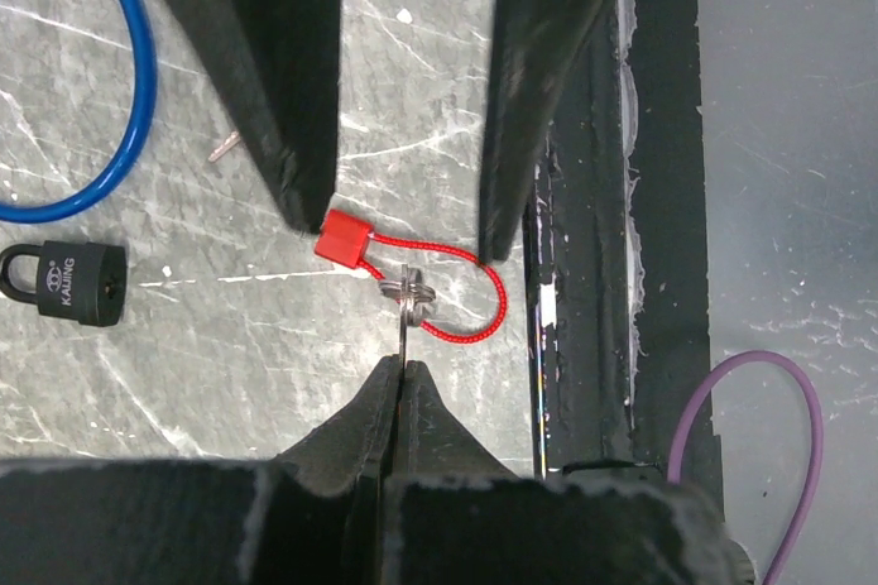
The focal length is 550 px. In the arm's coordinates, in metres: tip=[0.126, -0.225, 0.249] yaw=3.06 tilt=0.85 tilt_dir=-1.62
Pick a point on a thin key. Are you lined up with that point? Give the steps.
Thin key: pixel (224, 148)
Going straight down, the gripper lands at: (432, 318)
Gap right in the image ≈ -0.148 m
Gap up in the image ≈ 0.117 m
Image right, in the arm's axes = (cos(yaw), sin(yaw)) = (cos(3.06), sin(3.06)) = (-0.997, 0.082)
Image up, in the arm's axes = (-sin(yaw), cos(yaw)) = (-0.082, -0.997)
Move = gap right × image right + gap up × image up = -0.148 × (-0.997, 0.082) + 0.117 × (-0.082, -0.997) = (0.138, -0.129) m
New position = tip + move = (0.126, -0.225) + (0.138, -0.129) = (0.264, -0.354) m
Distance to move = √(0.138² + (-0.129)²) = 0.189 m
Lined up (within 0.02 m)? 0.189 ≥ 0.02, so no
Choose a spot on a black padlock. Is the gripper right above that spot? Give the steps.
Black padlock: pixel (78, 293)
Going straight down, the gripper lands at: (432, 318)
Gap right in the image ≈ -0.238 m
Gap up in the image ≈ 0.015 m
Image right, in the arm's axes = (cos(yaw), sin(yaw)) = (cos(3.06), sin(3.06)) = (-0.997, 0.082)
Image up, in the arm's axes = (-sin(yaw), cos(yaw)) = (-0.082, -0.997)
Move = gap right × image right + gap up × image up = -0.238 × (-0.997, 0.082) + 0.015 × (-0.082, -0.997) = (0.236, -0.034) m
New position = tip + move = (0.126, -0.225) + (0.236, -0.034) = (0.362, -0.259) m
Distance to move = √(0.236² + (-0.034)²) = 0.238 m
Lined up (within 0.02 m)? 0.238 ≥ 0.02, so no
